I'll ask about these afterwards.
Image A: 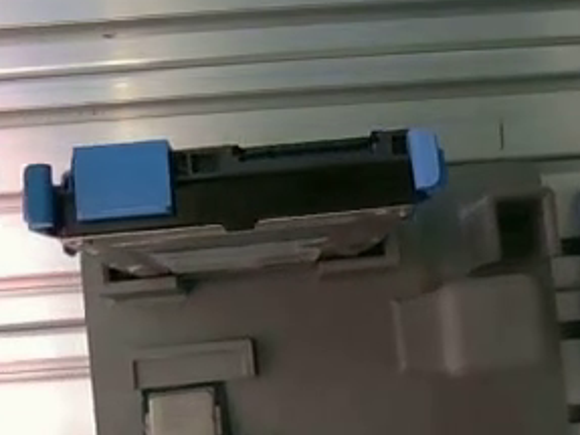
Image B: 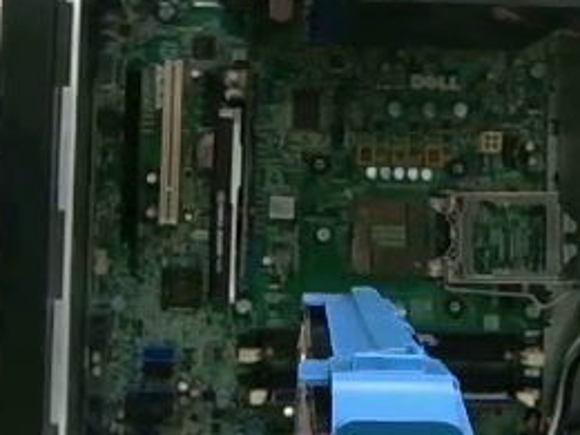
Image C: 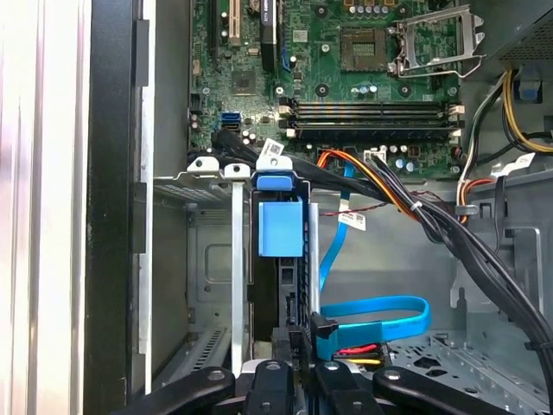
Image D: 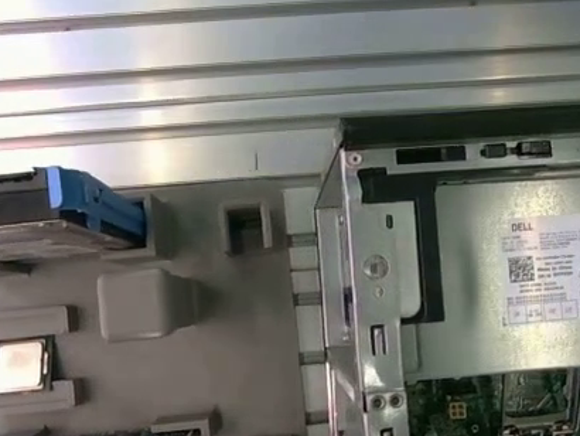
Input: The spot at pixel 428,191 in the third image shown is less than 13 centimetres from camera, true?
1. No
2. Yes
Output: 1
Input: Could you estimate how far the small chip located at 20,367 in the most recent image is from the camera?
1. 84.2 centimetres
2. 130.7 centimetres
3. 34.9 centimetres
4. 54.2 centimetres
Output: 3
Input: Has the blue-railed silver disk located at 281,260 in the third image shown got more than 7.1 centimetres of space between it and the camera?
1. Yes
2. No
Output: 1
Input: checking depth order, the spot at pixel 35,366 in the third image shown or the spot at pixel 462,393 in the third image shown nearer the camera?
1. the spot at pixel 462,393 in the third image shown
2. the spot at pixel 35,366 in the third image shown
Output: 1
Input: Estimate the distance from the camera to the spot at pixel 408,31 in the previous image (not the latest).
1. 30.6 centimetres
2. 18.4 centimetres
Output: 1
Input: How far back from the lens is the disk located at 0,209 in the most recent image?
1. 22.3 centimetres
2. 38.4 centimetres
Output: 1
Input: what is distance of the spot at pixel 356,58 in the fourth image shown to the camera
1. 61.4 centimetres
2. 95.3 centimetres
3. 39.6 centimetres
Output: 3
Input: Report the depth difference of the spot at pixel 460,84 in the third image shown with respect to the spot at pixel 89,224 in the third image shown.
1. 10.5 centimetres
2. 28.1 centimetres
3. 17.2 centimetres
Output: 3
